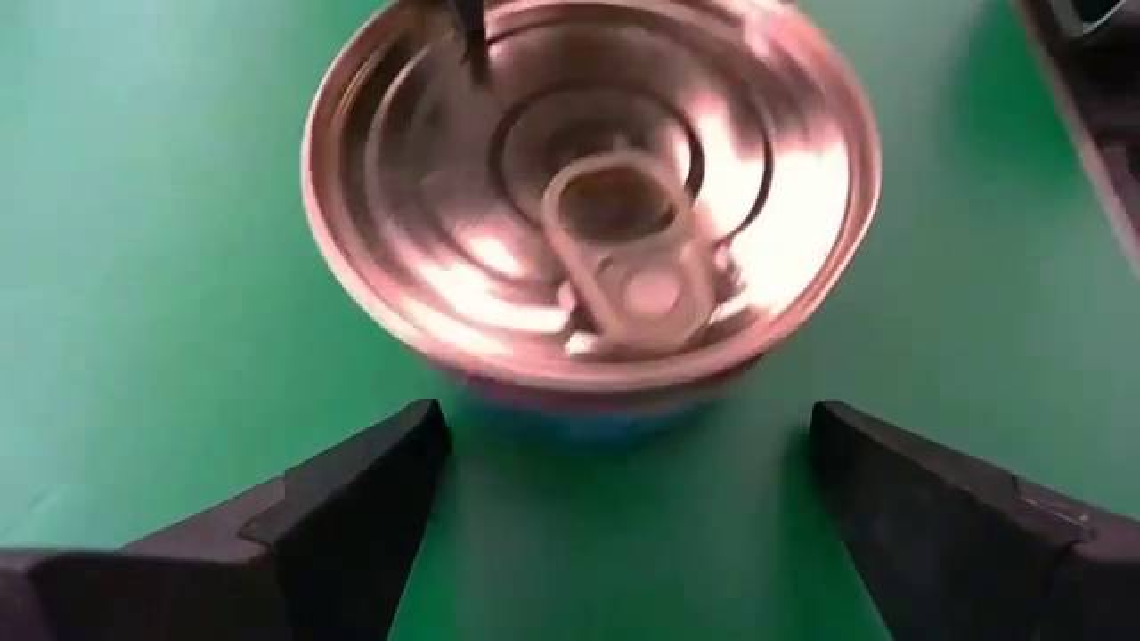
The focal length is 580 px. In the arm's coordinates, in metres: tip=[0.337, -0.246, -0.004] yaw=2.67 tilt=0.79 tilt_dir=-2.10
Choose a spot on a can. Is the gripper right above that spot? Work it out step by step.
Can: at (588, 196)
Where the gripper would land: (628, 426)
Gap right in the image: about -0.010 m
Gap up in the image: about 0.026 m
Image right, in the arm's axes = (cos(yaw), sin(yaw)) = (cos(2.67), sin(2.67)) = (-0.891, 0.454)
Image up, in the arm's axes = (-sin(yaw), cos(yaw)) = (-0.454, -0.891)
Move = gap right * image right + gap up * image up = -0.010 * (-0.891, 0.454) + 0.026 * (-0.454, -0.891) = (-0.003, -0.028) m
Target = tip + move = (0.337, -0.246) + (-0.003, -0.028) = (0.334, -0.274) m
Distance to move = sqrt((-0.003)^2 + (-0.028)^2) = 0.028 m
Lined up (within 0.02 m)? 0.028 >= 0.02, so no
